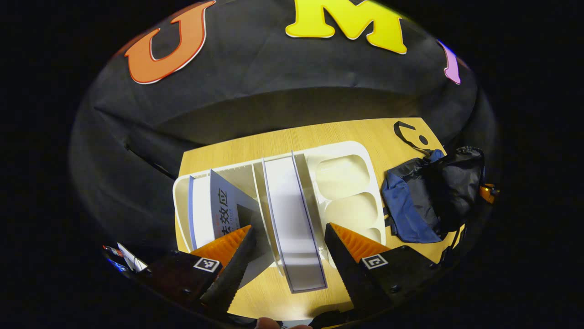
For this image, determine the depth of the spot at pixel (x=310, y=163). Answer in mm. about 203 millimeters
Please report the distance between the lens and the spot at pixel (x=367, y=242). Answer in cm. about 9.2 centimeters
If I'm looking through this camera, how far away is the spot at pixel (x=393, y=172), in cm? about 34.4 centimeters
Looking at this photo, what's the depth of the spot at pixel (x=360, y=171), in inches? about 8.0 inches
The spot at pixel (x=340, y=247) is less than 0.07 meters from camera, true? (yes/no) no
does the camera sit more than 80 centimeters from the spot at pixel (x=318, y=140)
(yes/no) no
